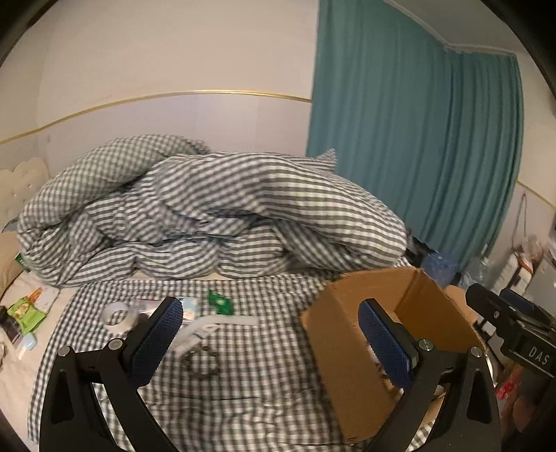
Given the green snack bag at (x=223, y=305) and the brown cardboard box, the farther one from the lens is the green snack bag.
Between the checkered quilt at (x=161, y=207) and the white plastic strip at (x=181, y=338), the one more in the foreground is the white plastic strip.
